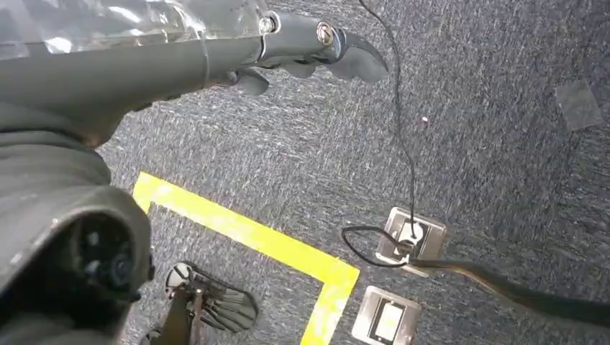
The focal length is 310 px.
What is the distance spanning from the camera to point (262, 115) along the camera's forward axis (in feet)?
2.382

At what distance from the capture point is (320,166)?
69.0 cm

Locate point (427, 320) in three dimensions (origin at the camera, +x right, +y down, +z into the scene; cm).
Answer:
(24.0, 30.1, 62.6)

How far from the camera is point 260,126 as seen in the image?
0.726 metres

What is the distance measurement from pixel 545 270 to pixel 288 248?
51.3cm

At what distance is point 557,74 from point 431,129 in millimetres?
256

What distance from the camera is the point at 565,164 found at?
58.6 centimetres

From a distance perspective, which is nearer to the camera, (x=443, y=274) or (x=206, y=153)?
(x=443, y=274)

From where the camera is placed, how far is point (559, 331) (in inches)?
22.66

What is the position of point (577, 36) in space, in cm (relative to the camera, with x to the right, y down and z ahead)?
(52.0, -26.9, 59.4)

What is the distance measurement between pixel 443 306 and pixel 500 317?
106 millimetres

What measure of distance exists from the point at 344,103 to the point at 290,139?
146mm

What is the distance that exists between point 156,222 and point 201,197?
14.3 cm

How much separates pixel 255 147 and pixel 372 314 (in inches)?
17.78

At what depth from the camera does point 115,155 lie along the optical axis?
32.02 inches

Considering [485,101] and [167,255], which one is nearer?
[485,101]

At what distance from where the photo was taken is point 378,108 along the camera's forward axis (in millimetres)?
667

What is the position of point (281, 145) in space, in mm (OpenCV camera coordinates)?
(-66, -65, 712)

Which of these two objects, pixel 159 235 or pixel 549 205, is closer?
pixel 549 205

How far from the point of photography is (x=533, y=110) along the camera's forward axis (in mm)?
602

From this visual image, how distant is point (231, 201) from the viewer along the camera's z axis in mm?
733
